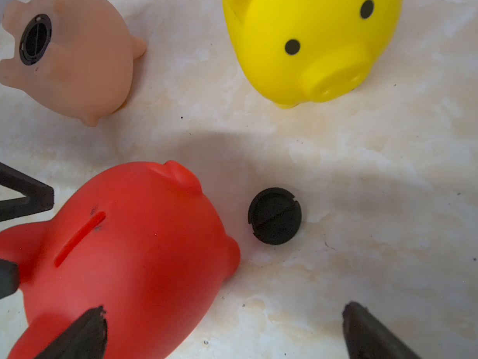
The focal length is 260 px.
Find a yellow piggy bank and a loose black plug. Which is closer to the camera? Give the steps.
Yellow piggy bank: at (311, 20), depth: about 13.0 cm
Loose black plug: at (274, 215), depth: about 18.5 cm
Depths: 13.0 < 18.5
Closer: yellow piggy bank
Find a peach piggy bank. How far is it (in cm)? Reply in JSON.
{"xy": [69, 52], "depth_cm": 21.8}
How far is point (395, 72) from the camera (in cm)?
18.6
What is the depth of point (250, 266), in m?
0.187
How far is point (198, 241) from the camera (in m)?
0.130
